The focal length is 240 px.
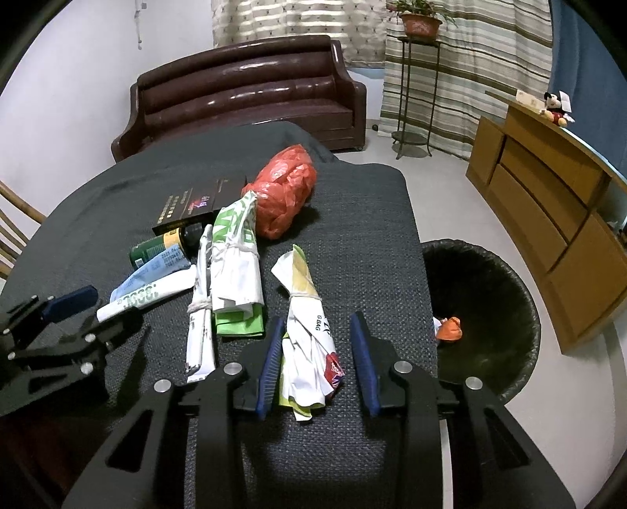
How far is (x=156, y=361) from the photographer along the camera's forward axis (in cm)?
11.6

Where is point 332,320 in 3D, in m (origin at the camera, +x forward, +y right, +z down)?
(0.133, 0.009, 0.032)

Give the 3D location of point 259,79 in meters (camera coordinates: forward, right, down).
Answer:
(1.507, -0.476, -1.516)

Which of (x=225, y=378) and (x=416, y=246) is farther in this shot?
(x=416, y=246)

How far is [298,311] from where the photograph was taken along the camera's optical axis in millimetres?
112

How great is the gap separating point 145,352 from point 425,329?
17.6 centimetres

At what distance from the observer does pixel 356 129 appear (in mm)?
1505

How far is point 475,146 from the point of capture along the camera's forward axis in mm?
1180

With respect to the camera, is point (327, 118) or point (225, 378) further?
point (327, 118)

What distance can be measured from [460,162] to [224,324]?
81.01 inches

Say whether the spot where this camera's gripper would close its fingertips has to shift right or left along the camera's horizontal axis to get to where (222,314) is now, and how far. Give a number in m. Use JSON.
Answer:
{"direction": "left", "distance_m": 0.054}

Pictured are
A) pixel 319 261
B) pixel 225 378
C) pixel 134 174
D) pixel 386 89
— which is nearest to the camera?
pixel 225 378

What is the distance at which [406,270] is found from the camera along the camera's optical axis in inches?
6.04

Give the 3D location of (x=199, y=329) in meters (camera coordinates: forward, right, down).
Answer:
(0.121, -0.066, 0.037)

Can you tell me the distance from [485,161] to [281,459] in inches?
64.01

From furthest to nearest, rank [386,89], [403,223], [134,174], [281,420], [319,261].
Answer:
[386,89], [134,174], [403,223], [319,261], [281,420]

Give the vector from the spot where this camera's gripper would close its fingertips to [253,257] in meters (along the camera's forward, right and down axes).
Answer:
(0.006, -0.038, -0.040)

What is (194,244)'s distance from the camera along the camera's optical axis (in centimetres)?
16.8

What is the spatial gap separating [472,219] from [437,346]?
3.542ft

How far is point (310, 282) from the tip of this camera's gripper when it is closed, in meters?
0.027

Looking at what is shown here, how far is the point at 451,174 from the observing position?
142.4cm

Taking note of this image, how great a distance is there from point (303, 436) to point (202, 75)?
226.0 centimetres

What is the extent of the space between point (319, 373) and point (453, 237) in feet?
3.772

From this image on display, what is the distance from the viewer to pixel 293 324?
10.8 cm

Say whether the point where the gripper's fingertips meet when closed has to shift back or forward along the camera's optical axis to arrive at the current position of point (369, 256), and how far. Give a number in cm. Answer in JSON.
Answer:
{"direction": "forward", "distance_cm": 3.4}

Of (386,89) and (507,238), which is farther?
(386,89)

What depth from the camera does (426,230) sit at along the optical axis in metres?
1.065
